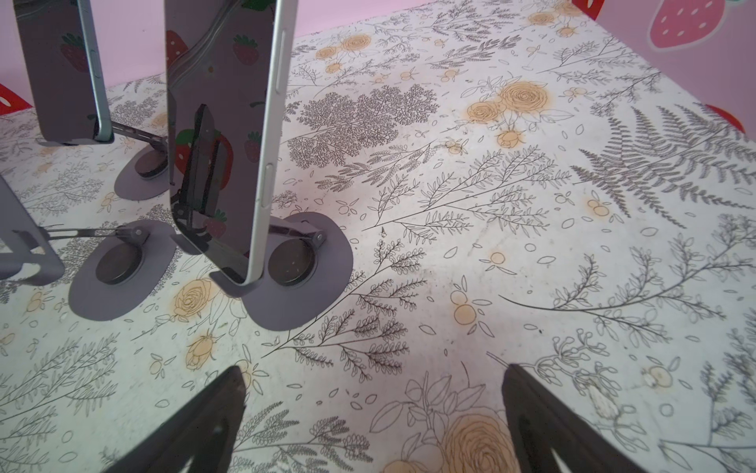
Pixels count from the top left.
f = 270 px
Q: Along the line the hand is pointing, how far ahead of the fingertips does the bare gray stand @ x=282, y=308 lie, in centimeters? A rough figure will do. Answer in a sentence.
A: In the gripper's forward direction, the gap from the tips to the bare gray stand @ x=282, y=308 measures 8 cm.
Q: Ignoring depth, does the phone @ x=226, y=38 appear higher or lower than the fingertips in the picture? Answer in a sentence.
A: The phone @ x=226, y=38 is higher in the picture.
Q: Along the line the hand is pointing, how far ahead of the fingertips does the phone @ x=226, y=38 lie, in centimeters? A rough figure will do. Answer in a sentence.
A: In the gripper's forward direction, the gap from the tips to the phone @ x=226, y=38 measures 5 cm.
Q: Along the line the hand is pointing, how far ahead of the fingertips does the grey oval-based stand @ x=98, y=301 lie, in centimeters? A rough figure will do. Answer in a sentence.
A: In the gripper's forward direction, the gap from the tips to the grey oval-based stand @ x=98, y=301 measures 10 cm.
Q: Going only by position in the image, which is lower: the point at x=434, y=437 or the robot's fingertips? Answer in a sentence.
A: The point at x=434, y=437 is lower in the image.
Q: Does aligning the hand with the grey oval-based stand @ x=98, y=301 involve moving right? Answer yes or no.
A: no
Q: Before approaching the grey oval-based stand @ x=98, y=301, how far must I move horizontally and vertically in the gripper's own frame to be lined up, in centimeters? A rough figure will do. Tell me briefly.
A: Move 21 cm to the left and 5 cm down.
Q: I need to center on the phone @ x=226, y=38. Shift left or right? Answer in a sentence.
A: With the gripper as reference, the phone @ x=226, y=38 sits to the left.
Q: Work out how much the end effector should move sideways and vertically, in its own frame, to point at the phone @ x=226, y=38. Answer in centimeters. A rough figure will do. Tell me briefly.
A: You'd move 5 cm to the left and 10 cm up.
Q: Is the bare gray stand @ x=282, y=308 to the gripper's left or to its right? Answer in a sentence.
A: The bare gray stand @ x=282, y=308 is positioned to the gripper's left.
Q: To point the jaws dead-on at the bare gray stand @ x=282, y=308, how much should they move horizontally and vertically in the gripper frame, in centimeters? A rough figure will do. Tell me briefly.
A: Move 6 cm to the left and 4 cm down.
